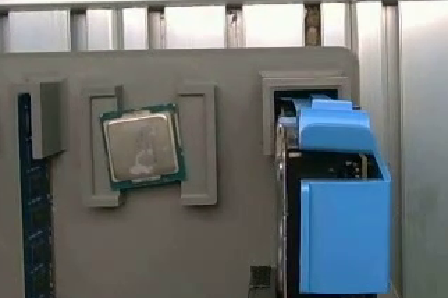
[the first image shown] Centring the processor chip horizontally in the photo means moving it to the right.
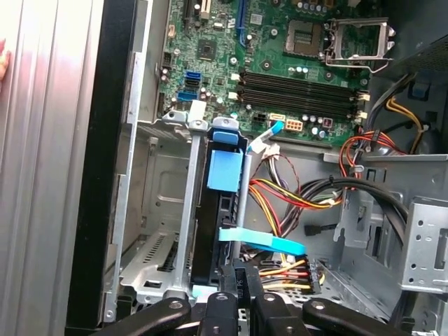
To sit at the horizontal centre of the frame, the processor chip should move left.
